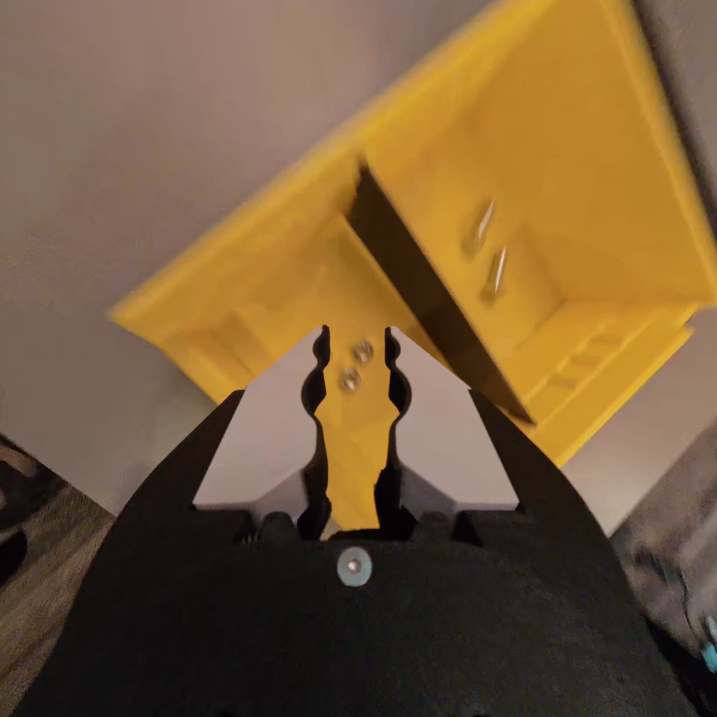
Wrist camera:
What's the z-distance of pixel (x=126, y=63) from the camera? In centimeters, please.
19.1 centimeters.
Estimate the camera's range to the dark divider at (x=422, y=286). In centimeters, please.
The dark divider at (x=422, y=286) sits about 20.3 centimeters away.
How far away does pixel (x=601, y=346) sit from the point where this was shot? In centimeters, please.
Around 22.2 centimeters.
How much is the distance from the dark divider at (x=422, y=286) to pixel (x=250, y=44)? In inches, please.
~8.0 inches
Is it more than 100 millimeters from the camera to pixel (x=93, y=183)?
yes
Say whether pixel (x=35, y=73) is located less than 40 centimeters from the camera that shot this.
yes
